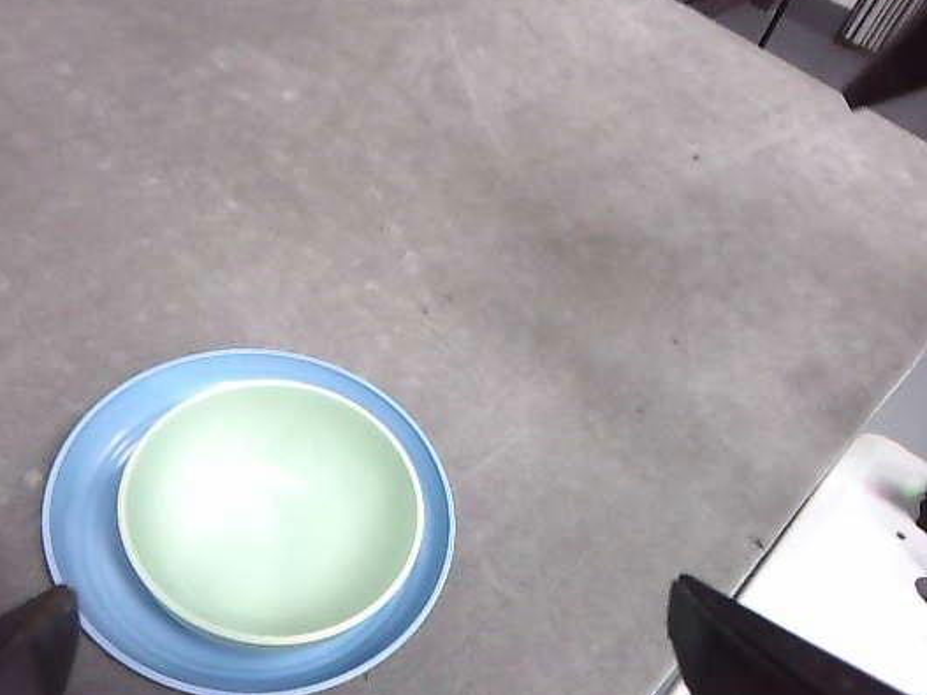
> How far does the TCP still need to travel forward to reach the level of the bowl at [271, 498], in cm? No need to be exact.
27 cm
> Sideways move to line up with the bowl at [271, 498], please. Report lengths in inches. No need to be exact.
2 in left
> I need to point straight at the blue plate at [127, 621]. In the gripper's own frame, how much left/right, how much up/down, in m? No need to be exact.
0.12 m left and 0.15 m down
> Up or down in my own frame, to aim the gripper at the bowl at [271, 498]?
down
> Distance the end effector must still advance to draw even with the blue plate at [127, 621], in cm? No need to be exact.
21 cm
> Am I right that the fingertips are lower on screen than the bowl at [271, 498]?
yes
